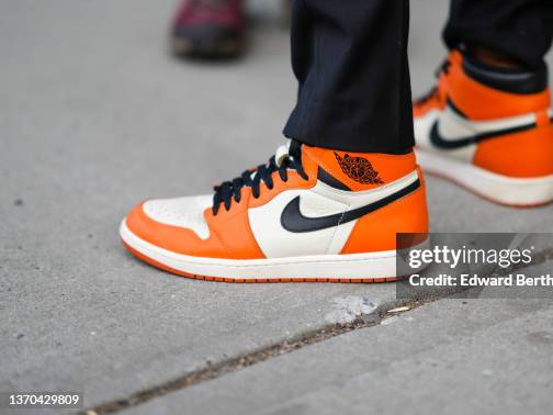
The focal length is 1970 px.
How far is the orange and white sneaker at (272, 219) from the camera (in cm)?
182.8
